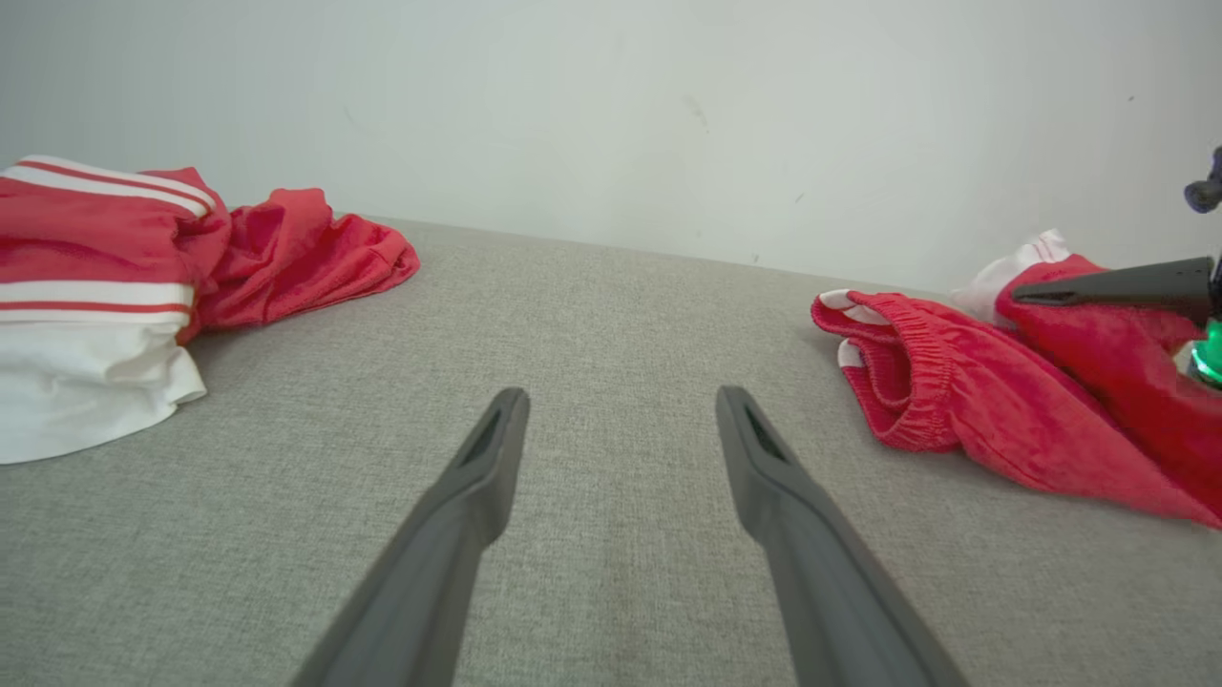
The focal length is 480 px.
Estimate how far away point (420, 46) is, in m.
0.534
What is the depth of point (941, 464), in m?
0.220
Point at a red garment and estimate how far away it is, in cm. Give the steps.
Position in the image: (957, 389)
Opposite edges: (1000, 473), (1035, 353)
Span in the image = sqrt((1035 - 1000)**2 + (473 - 353)**2) = 125 px
Real span ~ 5.8 cm
Depth = focal length * real span / span in the image = 480 * 5.8 / 125 = 22.3 cm
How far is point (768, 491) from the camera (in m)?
0.075
